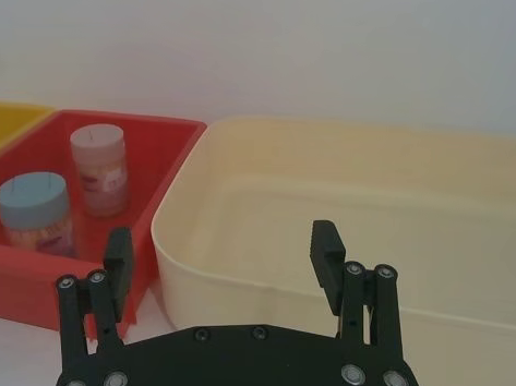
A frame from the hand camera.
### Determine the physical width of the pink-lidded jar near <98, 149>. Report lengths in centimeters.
4.2cm.

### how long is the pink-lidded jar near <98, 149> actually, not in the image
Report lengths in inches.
3.5in.

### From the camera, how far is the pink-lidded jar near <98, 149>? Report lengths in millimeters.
387mm.

